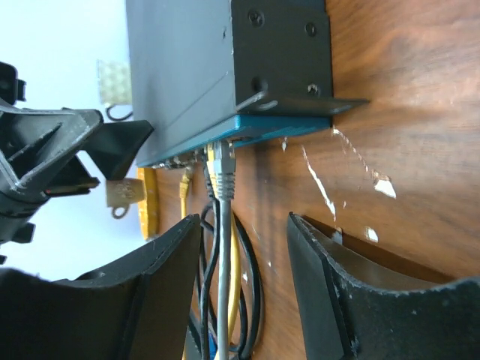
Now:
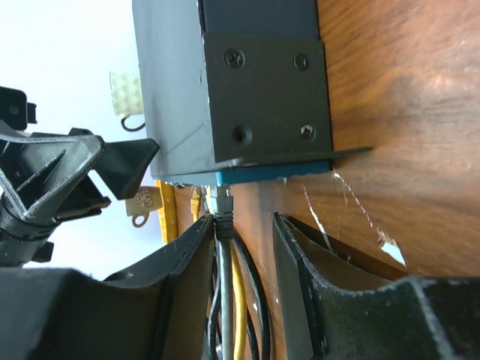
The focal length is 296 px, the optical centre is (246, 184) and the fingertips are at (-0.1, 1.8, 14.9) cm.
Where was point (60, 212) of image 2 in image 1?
[50, 186]
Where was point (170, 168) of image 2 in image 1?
[169, 141]
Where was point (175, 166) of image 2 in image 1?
[177, 136]
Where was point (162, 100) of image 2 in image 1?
[161, 79]
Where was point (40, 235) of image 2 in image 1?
[24, 212]
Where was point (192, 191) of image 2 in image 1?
[182, 174]
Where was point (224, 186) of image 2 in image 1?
[230, 144]
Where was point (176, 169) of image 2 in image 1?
[178, 137]
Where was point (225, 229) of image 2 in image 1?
[226, 189]
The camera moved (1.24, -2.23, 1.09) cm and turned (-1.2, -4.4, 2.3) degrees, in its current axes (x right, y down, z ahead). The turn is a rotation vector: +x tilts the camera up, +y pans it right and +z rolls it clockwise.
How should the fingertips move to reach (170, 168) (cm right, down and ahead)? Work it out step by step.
Same point in image 1: (169, 141)
Lens distortion: small
With the camera's turn undone = (169, 141) rotated by (1.2, 4.4, -2.3) degrees = (191, 138)
Disparity in y = 138 - 168 = -30 px
Pixels from centre = 138 - 184 = -46 px
Depth = (focal length * move down - pixels from centre * move ahead) / disparity = (296 * (-2.23) - (-46) * 1.09) / (-30) = (-660.08 - (-50.14)) / (-30) = -609.94 / (-30) = 20.3 cm
Right of the camera = (x - centre x) * depth / focal length = (170 - 246) * 20.3 / 296 = -5.2 cm
Down from the camera = (y - centre y) * depth / focal length = (168 - 184) * 20.3 / 296 = -1.1 cm
From the fingertips = (right, down, depth) - fingertips = (-5.2, -1.1, 20.3) - (-0.1, 1.8, 14.9) = (-5.1, -2.9, 5.4) cm
Is that point where the fingertips would close? no
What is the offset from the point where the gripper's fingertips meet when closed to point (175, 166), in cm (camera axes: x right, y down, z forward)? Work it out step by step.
Same point in image 1: (177, 136)
Lens distortion: small
With the camera's turn undone = (177, 136) rotated by (1.2, 4.4, -2.3) degrees = (198, 133)
Disparity in y = 133 - 166 = -33 px
Pixels from centre = 133 - 184 = -51 px
Depth = (focal length * move down - pixels from centre * move ahead) / disparity = (296 * (-2.23) - (-51) * 1.09) / (-33) = (-660.08 - (-55.59)) / (-33) = -604.49 / (-33) = 18.3 cm
Right of the camera = (x - centre x) * depth / focal length = (175 - 246) * 18.3 / 296 = -4.4 cm
Down from the camera = (y - centre y) * depth / focal length = (166 - 184) * 18.3 / 296 = -1.1 cm
From the fingertips = (right, down, depth) - fingertips = (-4.4, -1.1, 18.3) - (-0.1, 1.8, 14.9) = (-4.3, -2.9, 3.4) cm
Is that point where the fingertips would close? no
